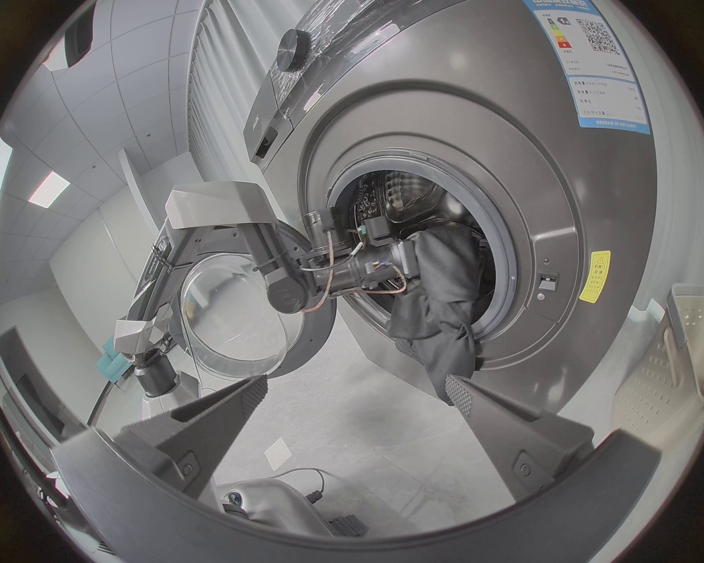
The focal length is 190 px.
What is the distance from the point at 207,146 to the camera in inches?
69.79

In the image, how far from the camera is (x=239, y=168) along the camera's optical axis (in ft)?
5.035

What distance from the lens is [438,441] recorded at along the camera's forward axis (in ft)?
1.247

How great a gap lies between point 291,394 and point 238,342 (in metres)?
0.430

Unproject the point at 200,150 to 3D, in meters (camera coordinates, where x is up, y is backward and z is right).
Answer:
(1.996, -2.053, -2.315)

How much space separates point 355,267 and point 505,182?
19.6 cm

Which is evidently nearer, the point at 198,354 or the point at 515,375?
the point at 515,375

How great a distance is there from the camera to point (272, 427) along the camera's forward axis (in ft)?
1.954

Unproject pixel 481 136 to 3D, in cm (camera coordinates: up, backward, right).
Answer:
(11.7, -11.1, 10.4)

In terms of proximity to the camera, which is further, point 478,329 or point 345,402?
point 345,402

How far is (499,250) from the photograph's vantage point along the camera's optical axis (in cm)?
15.8

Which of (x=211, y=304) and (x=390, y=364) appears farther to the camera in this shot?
(x=390, y=364)

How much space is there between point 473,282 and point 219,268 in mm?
458

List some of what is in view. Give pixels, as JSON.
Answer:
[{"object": "floor", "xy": [277, 455]}]

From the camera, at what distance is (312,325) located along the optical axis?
0.455 metres

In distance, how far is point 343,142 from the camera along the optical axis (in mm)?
209

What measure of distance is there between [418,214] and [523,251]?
412mm

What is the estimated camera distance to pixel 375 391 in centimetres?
59.3
